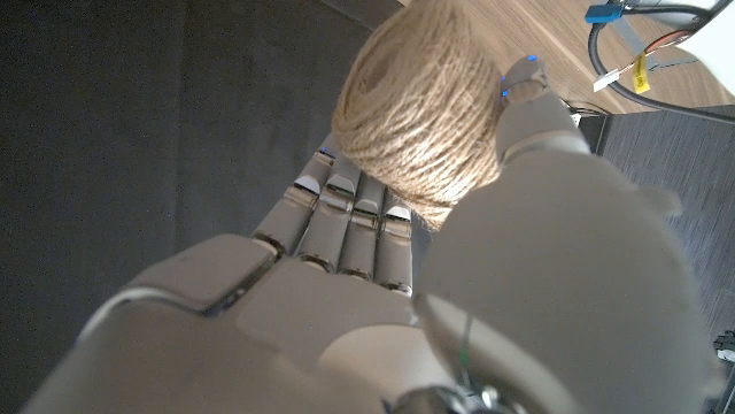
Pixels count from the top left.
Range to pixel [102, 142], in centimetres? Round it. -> Around 39 cm
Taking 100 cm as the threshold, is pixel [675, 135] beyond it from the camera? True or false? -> True
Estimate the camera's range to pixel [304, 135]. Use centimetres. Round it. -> Around 50 cm
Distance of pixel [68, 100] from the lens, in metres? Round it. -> Around 0.37 m
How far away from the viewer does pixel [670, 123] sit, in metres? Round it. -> Around 1.52 m
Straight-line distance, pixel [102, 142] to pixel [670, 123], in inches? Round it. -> Around 98 in
